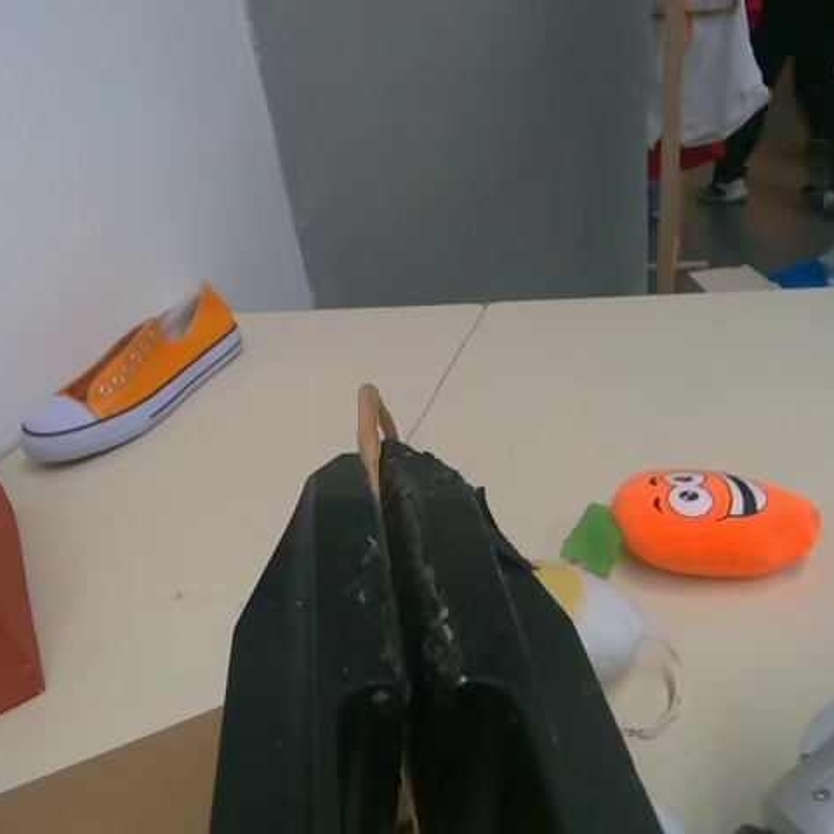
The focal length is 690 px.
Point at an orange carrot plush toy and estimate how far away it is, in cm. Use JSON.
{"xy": [695, 522], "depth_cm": 32.4}
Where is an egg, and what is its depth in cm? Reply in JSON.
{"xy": [610, 624], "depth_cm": 28.7}
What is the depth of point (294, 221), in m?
1.07
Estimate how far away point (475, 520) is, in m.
0.07
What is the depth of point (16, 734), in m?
0.36
